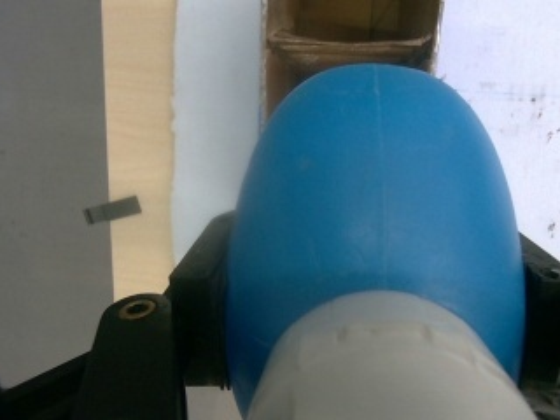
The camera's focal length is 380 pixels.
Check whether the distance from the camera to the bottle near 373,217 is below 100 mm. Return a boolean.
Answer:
true
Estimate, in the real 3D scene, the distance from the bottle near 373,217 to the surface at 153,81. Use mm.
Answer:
roughly 412 mm
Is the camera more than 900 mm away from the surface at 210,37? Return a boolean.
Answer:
false
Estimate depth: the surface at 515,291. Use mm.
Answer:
roughly 71 mm
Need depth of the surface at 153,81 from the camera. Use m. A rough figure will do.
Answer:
roughly 0.42 m
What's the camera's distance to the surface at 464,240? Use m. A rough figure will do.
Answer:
roughly 0.07 m
